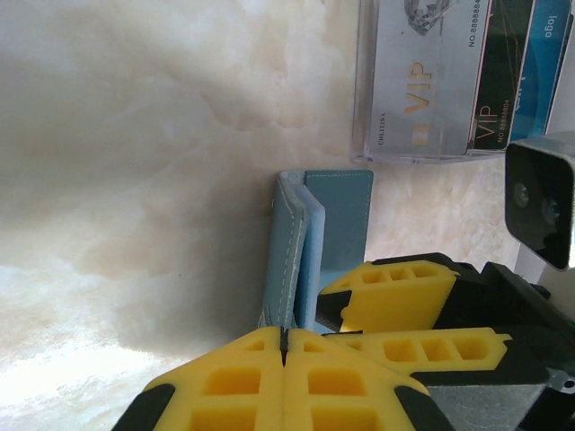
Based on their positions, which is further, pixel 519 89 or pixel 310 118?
pixel 519 89

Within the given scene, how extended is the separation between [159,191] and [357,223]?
0.394 ft

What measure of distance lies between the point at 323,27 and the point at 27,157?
14.3 centimetres

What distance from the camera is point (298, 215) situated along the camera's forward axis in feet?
0.344

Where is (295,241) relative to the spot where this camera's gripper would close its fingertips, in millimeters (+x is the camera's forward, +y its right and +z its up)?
(10, 3, 28)

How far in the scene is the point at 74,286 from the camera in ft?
0.391

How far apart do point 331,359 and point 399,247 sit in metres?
0.229

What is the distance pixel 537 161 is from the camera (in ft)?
0.408

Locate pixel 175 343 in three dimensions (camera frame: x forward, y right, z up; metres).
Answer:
(0.153, -0.046, -0.054)

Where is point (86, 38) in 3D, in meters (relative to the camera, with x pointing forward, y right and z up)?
(0.106, -0.059, 0.055)

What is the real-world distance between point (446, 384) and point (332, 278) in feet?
0.363

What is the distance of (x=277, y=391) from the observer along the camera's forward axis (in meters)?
0.061

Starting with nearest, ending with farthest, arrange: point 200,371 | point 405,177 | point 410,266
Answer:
point 200,371, point 410,266, point 405,177

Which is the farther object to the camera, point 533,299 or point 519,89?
point 519,89

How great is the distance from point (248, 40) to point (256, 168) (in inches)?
2.12

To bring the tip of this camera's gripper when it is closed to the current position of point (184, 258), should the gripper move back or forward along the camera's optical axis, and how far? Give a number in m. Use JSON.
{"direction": "forward", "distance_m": 0.053}

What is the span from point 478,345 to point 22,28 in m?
0.168

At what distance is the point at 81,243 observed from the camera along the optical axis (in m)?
0.118

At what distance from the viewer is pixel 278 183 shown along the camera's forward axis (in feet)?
0.548

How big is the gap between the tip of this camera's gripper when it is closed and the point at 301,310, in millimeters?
15

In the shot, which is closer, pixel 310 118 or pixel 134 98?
pixel 134 98

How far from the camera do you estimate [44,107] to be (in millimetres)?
103

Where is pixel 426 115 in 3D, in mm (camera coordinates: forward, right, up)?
(199, 82, 58)

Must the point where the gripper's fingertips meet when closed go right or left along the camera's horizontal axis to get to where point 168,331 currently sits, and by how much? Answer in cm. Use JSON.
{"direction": "left", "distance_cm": 4.9}

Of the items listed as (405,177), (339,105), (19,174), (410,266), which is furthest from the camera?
(405,177)

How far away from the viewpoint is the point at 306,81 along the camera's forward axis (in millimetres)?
174

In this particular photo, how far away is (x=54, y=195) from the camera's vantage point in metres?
0.109
